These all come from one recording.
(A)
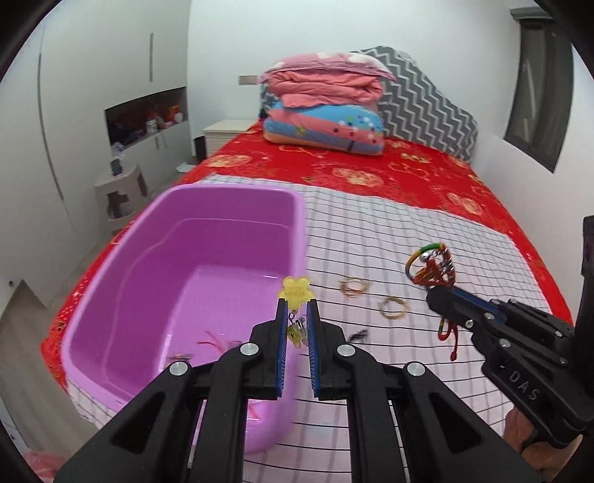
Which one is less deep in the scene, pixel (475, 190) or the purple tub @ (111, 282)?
purple tub @ (111, 282)
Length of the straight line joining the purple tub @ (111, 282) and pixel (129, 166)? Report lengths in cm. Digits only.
126.7
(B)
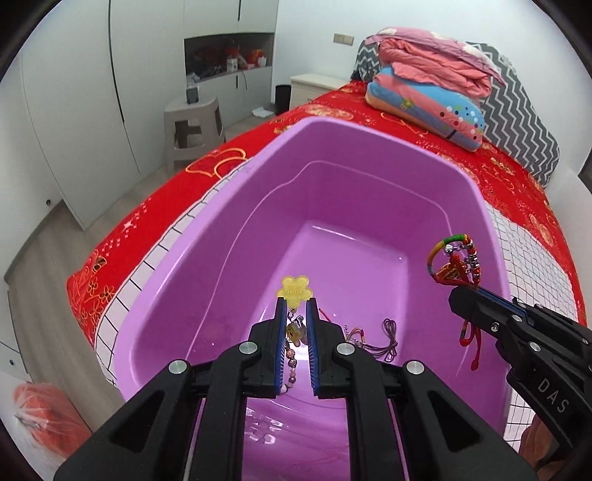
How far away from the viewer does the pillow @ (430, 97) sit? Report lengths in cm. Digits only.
72.2
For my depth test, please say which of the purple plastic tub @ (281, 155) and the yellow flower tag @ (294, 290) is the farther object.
purple plastic tub
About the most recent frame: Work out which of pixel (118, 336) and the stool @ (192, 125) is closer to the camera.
pixel (118, 336)
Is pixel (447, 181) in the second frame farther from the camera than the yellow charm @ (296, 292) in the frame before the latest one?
yep
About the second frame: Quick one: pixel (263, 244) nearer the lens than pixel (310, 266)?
yep
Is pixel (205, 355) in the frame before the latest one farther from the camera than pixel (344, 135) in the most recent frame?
yep
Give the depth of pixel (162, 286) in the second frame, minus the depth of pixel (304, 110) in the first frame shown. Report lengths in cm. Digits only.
-86.4
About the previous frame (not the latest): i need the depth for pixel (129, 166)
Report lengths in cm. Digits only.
105.0
